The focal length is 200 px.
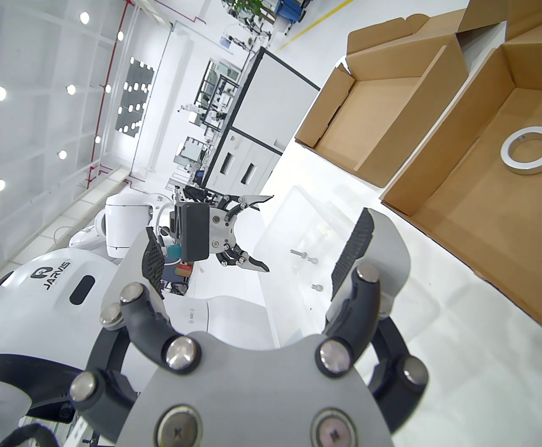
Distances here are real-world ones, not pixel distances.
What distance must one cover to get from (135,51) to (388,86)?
22.161ft

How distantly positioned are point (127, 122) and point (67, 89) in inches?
63.07

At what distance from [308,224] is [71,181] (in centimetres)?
664.1

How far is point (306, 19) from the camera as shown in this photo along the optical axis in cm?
347.6

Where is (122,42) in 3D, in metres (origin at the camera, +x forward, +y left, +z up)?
(4.563, 3.239, 4.187)

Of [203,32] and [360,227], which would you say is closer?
[360,227]

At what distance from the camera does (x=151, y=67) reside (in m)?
5.037

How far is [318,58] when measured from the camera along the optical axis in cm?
247.0

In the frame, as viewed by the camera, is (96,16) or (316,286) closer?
(316,286)

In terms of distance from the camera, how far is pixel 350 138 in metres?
0.465

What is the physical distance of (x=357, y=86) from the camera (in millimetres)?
507

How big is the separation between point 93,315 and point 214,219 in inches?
11.40

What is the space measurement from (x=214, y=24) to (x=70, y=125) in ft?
13.348

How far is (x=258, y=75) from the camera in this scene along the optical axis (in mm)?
908

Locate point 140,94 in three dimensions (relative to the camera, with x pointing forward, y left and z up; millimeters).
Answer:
(5191, 3097, 3205)

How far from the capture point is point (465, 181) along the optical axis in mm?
234

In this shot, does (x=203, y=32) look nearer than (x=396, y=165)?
No

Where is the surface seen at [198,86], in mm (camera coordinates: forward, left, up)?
(5266, 1595, 3442)

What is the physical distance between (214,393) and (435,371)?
0.922 ft

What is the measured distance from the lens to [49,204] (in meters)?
4.562

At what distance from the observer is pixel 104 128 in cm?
539.7

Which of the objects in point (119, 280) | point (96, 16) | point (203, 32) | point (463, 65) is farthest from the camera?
point (203, 32)

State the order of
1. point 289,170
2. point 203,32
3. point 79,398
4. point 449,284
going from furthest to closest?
point 203,32 → point 289,170 → point 449,284 → point 79,398
